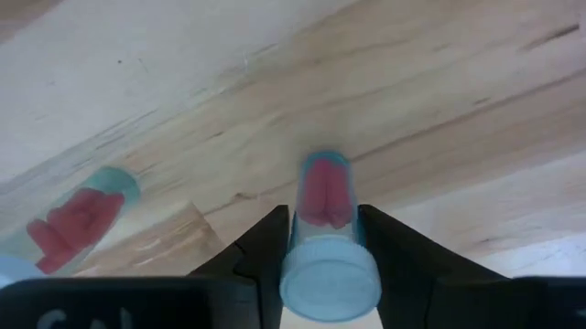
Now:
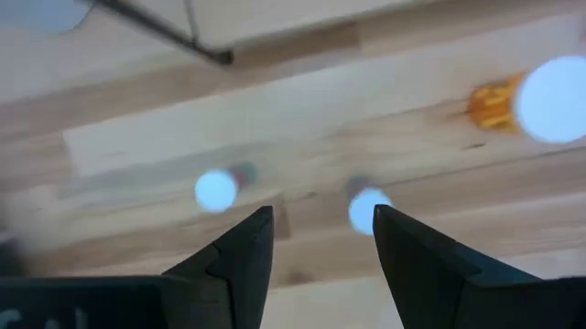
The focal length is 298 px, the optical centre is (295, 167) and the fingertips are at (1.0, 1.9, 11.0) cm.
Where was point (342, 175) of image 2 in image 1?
[287, 152]
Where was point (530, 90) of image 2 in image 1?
out of view
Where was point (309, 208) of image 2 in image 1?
[244, 217]
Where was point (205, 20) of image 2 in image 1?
out of view
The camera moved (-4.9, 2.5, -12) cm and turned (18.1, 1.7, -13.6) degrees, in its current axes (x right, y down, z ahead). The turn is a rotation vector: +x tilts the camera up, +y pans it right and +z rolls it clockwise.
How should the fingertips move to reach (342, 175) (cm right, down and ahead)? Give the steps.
Same point in image 1: (287, 152)
Lens distortion: small
Corrected for the turn = (287, 152) rotated by (-18.1, -1.7, 13.6) degrees = (270, 245)
Shift in x = 270 - 342 = -72 px
Pixels from centre = 270 - 295 = -25 px
Depth = (focal length * move right - pixels from centre * move ahead) / shift = (298 * (-4.9) - (-25) * (-12)) / (-72) = (-1460.2 - 300) / (-72) = -1760.2 / (-72) = 24.4 cm
Right of the camera = (x - centre x) * depth / focal length = (342 - 295) * 24.4 / 298 = 3.8 cm
Down from the camera = (y - centre y) * depth / focal length = (175 - 167) * 24.4 / 298 = 0.7 cm
From the fingertips = (right, down, depth) - fingertips = (3.8, 0.7, 24.4) - (1.0, 1.9, 11.0) = (2.8, -1.2, 13.4) cm
Would the fingertips close on that exact spot? no
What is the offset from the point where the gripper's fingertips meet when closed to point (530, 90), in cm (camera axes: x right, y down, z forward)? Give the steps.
Same point in image 1: out of view, so can't triangulate
Depth: about 15.5 cm
Right of the camera: about 12.4 cm
Down from the camera: about -4.1 cm
From the fingertips = (right, down, depth) - fingertips = (12.4, -4.1, 15.5) - (1.0, 1.9, 11.0) = (11.4, -6.0, 4.5) cm
Would the fingertips close on that exact spot? no
